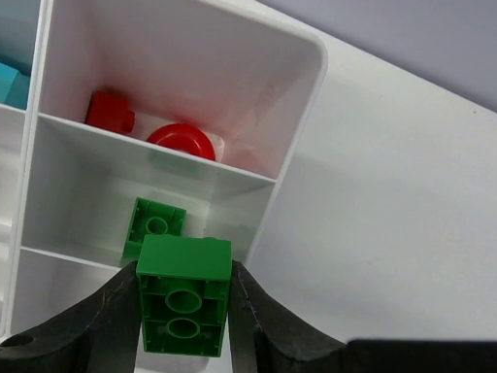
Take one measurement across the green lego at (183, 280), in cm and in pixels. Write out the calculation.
Real span ~ 4.6 cm
Edges: (178, 354), (186, 237)
Span in pixels = sqrt((186 - 178)**2 + (354 - 237)**2) = 117 px
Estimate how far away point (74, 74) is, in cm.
15.9
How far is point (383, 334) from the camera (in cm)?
28.0
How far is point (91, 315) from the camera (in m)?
0.092
